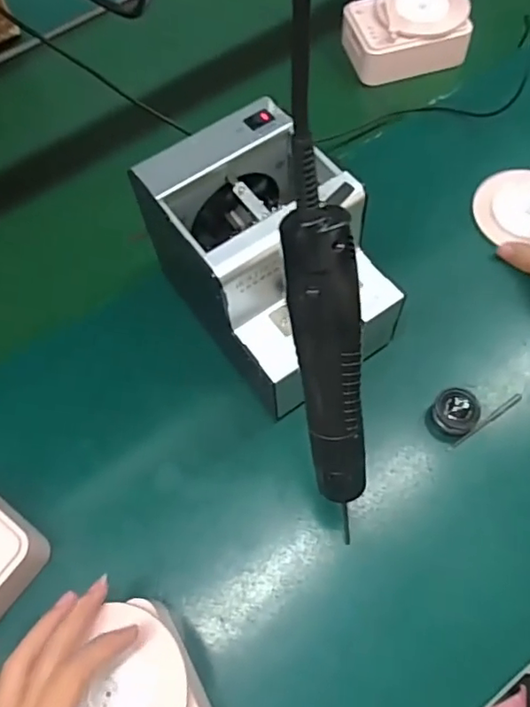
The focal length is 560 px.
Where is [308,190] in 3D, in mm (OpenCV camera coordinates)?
(20, -75, 258)

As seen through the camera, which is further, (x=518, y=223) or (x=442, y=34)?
(x=442, y=34)

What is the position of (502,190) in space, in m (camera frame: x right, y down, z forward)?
(0.232, -0.159, 0.546)

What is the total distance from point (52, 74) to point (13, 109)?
0.216 ft

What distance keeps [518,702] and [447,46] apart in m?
0.684

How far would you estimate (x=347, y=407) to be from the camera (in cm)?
33.3

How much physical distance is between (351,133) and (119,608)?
50.6cm

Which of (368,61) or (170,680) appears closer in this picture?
(170,680)

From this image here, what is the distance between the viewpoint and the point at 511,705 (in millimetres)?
535

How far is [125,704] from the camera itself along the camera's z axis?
341 mm

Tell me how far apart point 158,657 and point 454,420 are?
0.276 meters

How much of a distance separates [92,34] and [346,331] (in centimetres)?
67.1

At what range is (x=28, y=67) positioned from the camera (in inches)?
27.65

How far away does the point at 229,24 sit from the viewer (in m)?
0.890

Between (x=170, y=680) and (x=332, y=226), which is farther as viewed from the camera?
(x=170, y=680)

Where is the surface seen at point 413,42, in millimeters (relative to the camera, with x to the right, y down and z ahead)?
(162, -339, 612)

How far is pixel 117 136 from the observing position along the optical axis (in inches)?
25.02

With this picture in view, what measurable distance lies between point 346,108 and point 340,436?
42.8 cm

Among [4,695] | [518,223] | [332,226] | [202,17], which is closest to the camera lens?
[332,226]

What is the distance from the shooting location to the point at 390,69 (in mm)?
632

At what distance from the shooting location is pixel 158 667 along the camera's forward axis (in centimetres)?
34.7

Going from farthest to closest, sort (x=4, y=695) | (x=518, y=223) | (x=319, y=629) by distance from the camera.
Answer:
(x=518, y=223) > (x=319, y=629) > (x=4, y=695)

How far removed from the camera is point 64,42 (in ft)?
2.365
